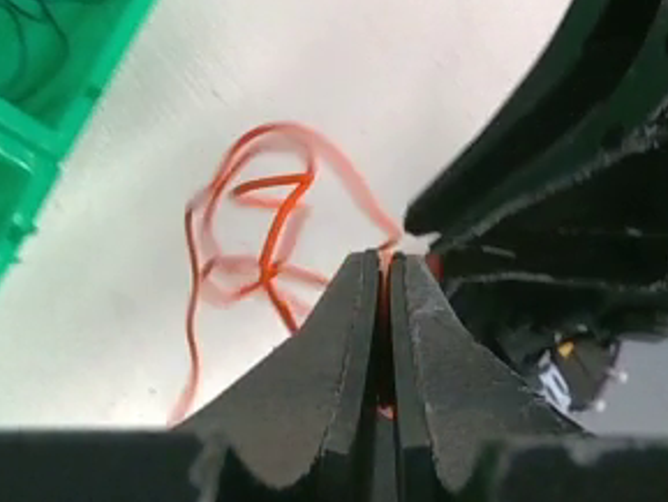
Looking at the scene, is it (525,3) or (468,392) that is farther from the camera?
(525,3)

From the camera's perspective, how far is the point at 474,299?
2.029 feet

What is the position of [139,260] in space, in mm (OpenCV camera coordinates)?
(-101, 4, 486)

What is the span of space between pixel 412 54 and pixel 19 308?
0.319 m

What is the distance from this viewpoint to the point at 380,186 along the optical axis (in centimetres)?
59.2

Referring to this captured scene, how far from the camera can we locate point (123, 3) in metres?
0.425

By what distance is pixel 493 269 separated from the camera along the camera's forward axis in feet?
0.972

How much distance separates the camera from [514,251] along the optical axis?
0.293 m

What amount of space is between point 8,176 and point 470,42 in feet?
1.273

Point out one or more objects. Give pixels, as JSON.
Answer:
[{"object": "orange wire", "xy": [246, 269]}]

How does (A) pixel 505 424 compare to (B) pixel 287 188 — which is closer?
(A) pixel 505 424

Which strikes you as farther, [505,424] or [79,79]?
[79,79]

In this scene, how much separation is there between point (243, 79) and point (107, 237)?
13.0 cm

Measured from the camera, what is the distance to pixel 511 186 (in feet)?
0.928

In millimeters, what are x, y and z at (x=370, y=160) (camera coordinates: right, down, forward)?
(25, -59, 591)

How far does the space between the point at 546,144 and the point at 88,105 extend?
0.209 metres

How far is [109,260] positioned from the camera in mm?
476

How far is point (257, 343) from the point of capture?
1.712 feet
